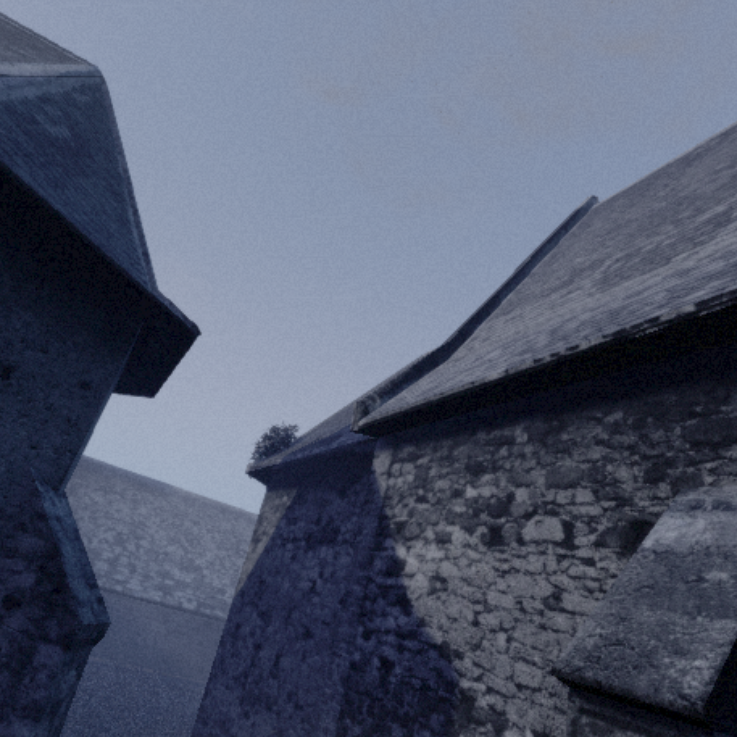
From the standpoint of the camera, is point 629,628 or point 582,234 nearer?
point 629,628

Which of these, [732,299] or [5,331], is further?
[5,331]

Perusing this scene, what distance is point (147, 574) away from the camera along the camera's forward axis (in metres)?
28.3

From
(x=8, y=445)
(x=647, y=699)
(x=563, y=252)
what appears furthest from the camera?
(x=563, y=252)

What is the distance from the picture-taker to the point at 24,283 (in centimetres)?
490

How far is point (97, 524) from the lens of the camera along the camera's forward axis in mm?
29057

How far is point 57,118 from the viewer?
6.03 m

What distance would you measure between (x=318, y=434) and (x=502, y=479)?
23.4 feet

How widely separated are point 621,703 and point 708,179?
270 inches

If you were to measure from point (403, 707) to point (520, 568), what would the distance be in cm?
175

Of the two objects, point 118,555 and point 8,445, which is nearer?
point 8,445

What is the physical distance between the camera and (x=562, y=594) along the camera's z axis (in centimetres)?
399

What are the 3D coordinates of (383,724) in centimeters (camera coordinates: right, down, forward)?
(10, 320, 508)

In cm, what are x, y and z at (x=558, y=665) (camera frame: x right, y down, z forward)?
(87, 136, 262)

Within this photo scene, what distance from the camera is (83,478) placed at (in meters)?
31.2

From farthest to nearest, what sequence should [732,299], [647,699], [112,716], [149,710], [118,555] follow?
[118,555], [149,710], [112,716], [732,299], [647,699]

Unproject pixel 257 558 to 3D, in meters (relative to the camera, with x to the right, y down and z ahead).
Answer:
(-2.39, 3.94, 11.19)

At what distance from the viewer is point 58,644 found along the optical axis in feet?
15.3

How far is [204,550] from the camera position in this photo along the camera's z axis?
105 ft

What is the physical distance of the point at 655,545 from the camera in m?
3.10

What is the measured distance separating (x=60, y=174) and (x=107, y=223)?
76 cm

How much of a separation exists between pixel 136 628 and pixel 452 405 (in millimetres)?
27690

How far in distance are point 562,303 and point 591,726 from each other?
16.2ft
